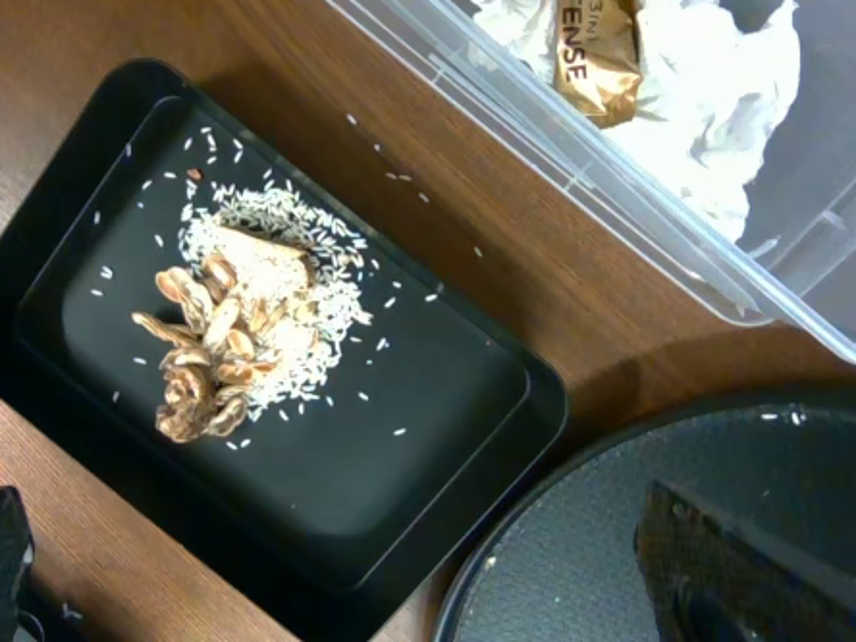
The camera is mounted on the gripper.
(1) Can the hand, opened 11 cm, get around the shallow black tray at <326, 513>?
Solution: Nope
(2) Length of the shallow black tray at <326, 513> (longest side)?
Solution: 28.2 cm
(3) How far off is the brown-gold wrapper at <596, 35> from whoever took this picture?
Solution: 27.4 cm
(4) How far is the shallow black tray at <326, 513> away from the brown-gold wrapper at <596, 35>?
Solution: 27.4 cm
